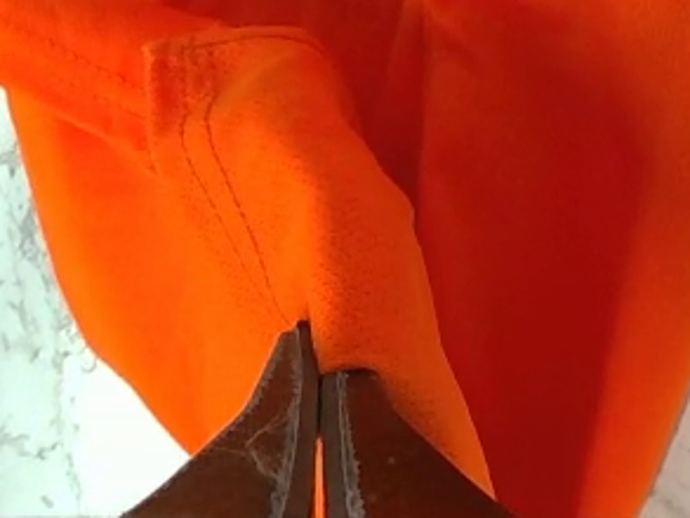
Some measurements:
Input: Can you tell me whether the cloth at (x=293, y=180) or the spot at pixel (x=608, y=375) is closer to the camera?
Output: The cloth at (x=293, y=180)
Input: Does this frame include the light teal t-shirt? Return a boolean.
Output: False
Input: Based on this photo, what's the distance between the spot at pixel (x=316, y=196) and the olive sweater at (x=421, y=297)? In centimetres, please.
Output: Not in the image
